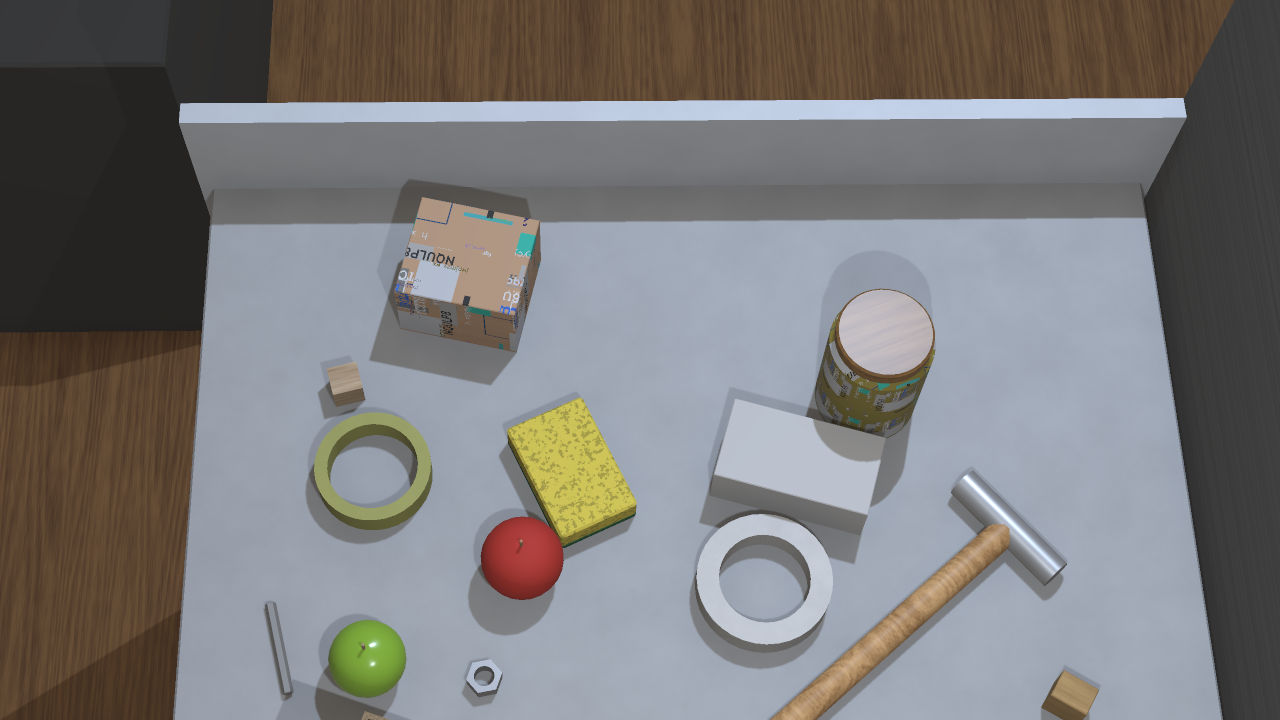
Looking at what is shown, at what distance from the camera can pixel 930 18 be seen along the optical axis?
3030 millimetres

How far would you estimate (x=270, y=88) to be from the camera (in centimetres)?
294.1

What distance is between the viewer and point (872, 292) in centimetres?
163.2

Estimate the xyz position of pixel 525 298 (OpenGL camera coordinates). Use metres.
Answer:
(-0.100, 0.054, -1.729)

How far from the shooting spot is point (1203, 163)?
1.695 metres

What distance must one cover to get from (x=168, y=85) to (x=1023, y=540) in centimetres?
110.3

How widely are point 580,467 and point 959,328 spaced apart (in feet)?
1.208

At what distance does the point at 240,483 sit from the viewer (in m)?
1.686

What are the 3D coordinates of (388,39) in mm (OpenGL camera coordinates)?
(-378, 481, -2984)

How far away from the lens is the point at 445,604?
1.646 m

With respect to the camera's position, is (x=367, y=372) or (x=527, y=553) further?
(x=367, y=372)

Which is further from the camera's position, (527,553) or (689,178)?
(689,178)

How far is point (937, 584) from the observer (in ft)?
5.381

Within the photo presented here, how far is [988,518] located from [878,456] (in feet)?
0.354

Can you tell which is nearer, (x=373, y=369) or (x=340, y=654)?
(x=340, y=654)

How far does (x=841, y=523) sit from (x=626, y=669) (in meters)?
0.219

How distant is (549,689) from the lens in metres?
1.619
